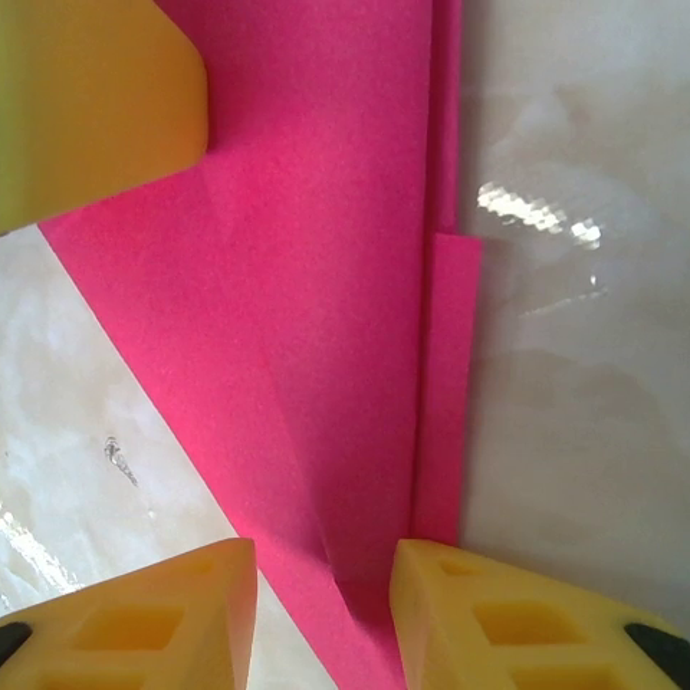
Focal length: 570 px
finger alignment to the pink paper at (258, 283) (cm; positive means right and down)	(-1, -4)
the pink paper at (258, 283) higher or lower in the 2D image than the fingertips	higher
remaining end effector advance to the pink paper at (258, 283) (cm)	2
